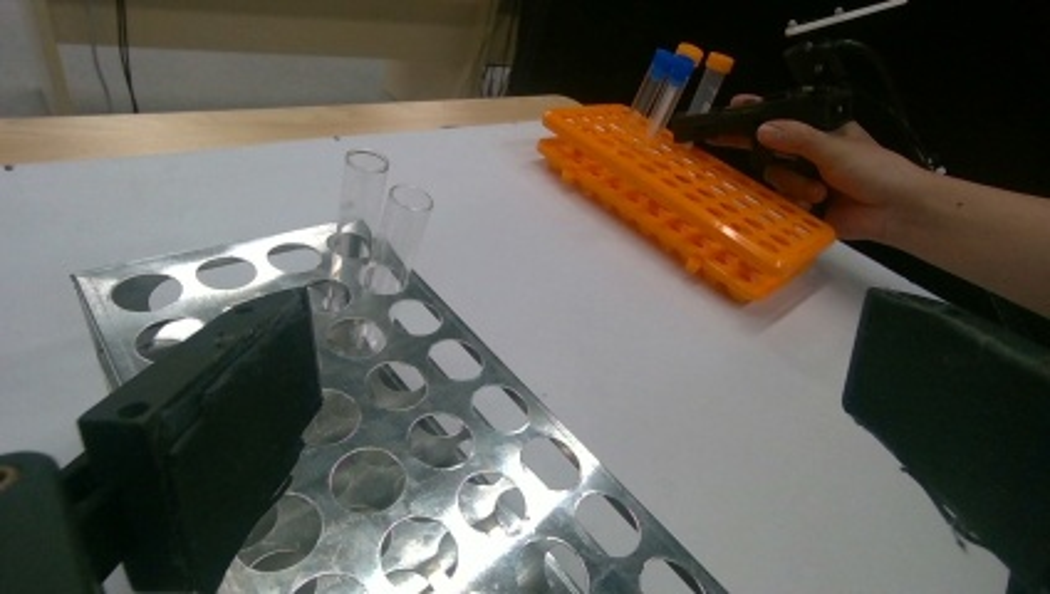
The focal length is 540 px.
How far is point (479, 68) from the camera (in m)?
1.843
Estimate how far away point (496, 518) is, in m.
0.141
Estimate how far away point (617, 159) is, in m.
0.432
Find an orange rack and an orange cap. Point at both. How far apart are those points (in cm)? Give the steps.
Orange rack: pixel (746, 241), depth ≈ 37.7 cm
Orange cap: pixel (719, 63), depth ≈ 44.0 cm
Gap in the image plane ≈ 15.4 cm
Depth gap = 44.0 - 37.7 = 6.3 cm
Total distance = √(gap in the image plane² + depth gap²) = √(15.4² + 6.3²) = 16.6 cm
